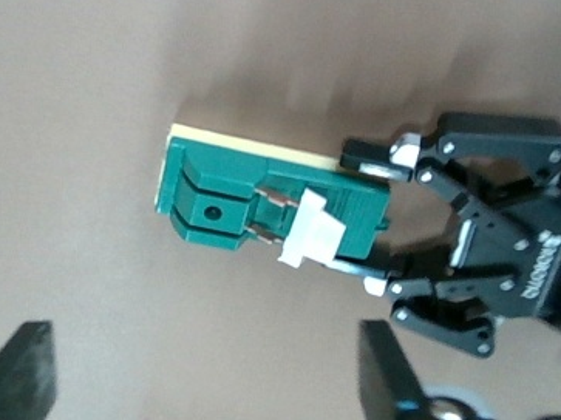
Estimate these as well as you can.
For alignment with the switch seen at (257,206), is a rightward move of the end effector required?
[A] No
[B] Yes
[B]
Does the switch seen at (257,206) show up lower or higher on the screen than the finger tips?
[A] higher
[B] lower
[A]
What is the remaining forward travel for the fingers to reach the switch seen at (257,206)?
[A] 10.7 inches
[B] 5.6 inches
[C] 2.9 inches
[B]
